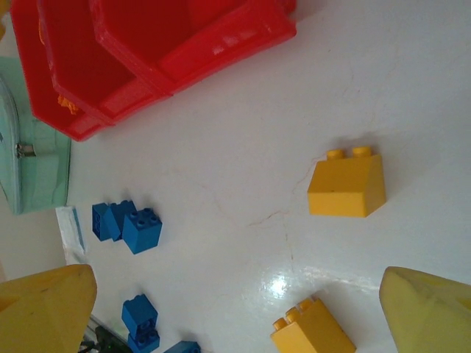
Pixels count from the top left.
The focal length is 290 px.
(1) Along the horizontal axis, is the end effector left of the small blue plastic brick at column 143, row 226?
Solution: nope
(2) From the camera's view, to reach the small blue plastic brick at column 143, row 226, which way must the yellow brick at column 347, row 185 travel horizontally?
Solution: left
(3) To bring the shallow red plastic tray at column 174, row 36 to the yellow brick at column 347, row 185, should the robot move it toward the left or the right side of the image?
Solution: right
(4) The small blue plastic brick at column 143, row 226 stays where it is. Does the shallow red plastic tray at column 174, row 36 need to move up or down in the image to get there?
Solution: down
(5) To be at the small blue plastic brick at column 143, row 226, must the yellow brick at column 347, row 185 go farther from the camera or closer to it?
Solution: farther
(6) Toward the shallow red plastic tray at column 174, row 36: does the yellow brick at column 347, row 185 go closer to the camera or farther from the camera?
Solution: farther
(7) Assuming the yellow brick at column 347, row 185 stays put, should the shallow red plastic tray at column 174, row 36 be carried down or up in the picture to reach it?
Solution: down
